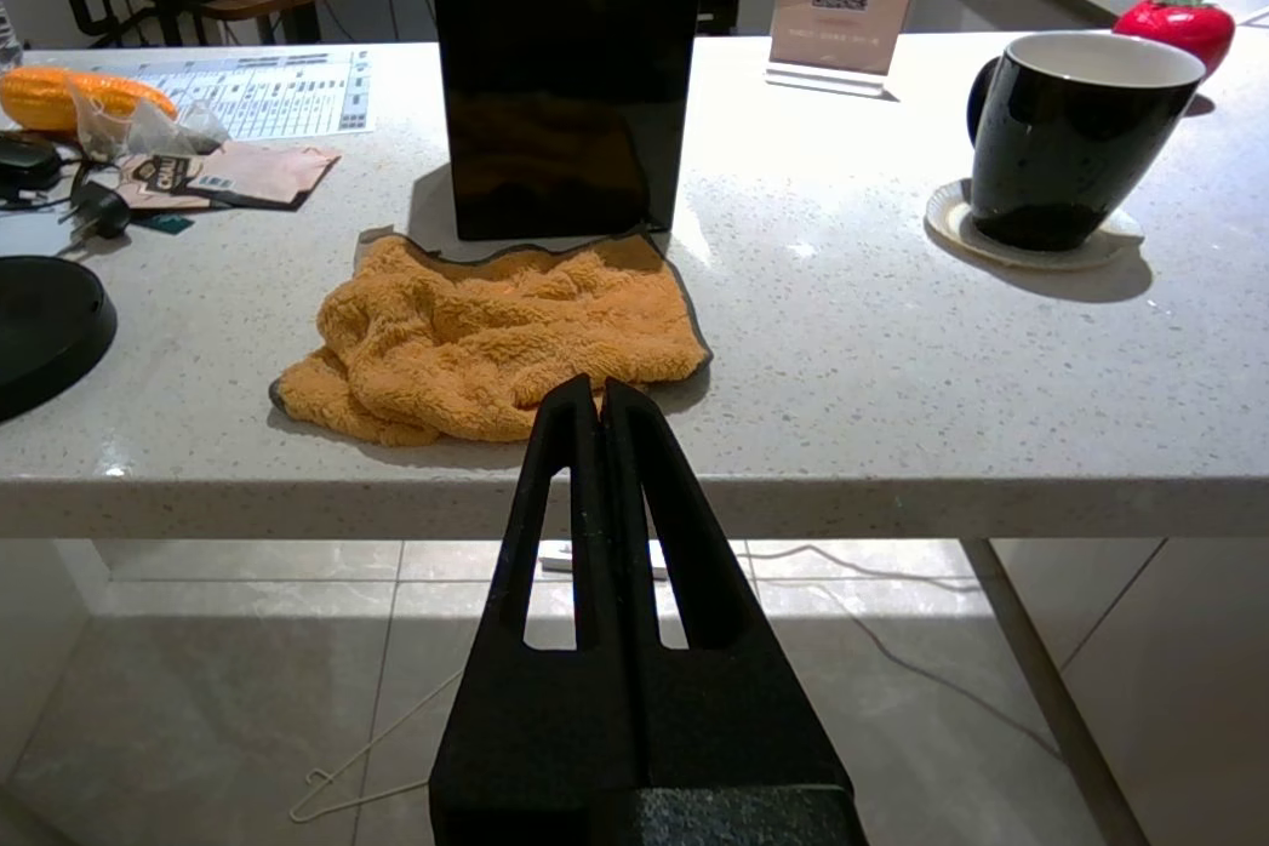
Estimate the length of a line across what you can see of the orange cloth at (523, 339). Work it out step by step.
Real size ~ 18.4 cm
Opposite edges: (324, 339), (699, 339)
Size in the image = 699 - 324 = 375 px
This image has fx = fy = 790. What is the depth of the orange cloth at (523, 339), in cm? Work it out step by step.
Depth = focal length * real size / size in the image = 790 * 18.4 / 375 = 38.8 cm
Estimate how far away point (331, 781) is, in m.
1.231
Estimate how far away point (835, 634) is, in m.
1.355
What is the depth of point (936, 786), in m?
1.169
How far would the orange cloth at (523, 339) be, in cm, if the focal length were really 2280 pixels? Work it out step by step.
Depth = focal length * real size / size in the image = 2280 * 18.4 / 375 = 111.9 cm
